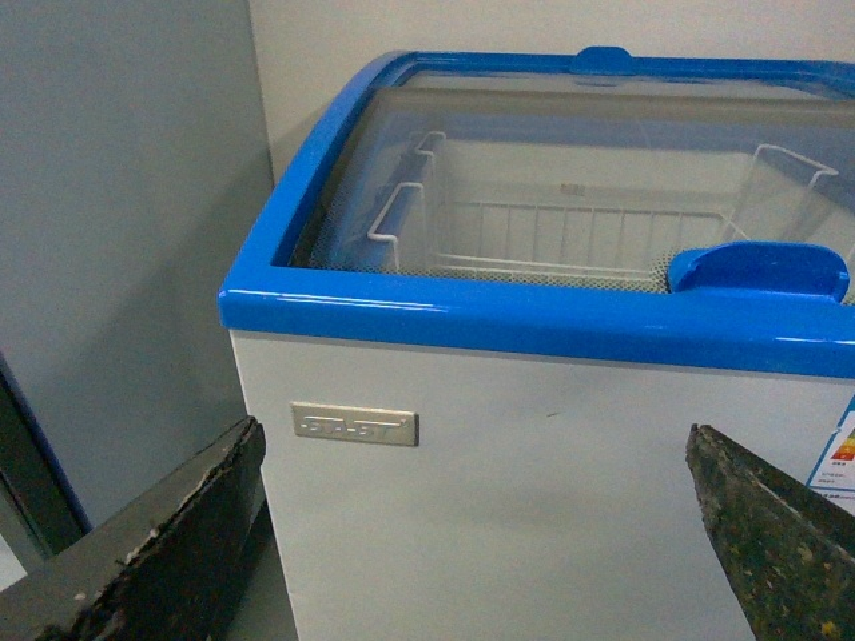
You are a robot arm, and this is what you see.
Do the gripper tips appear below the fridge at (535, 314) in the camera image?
Yes.

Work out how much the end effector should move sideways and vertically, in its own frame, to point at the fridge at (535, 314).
Right: 4 centimeters, down: 5 centimeters.

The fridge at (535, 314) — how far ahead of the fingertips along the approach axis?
Approximately 14 centimeters.

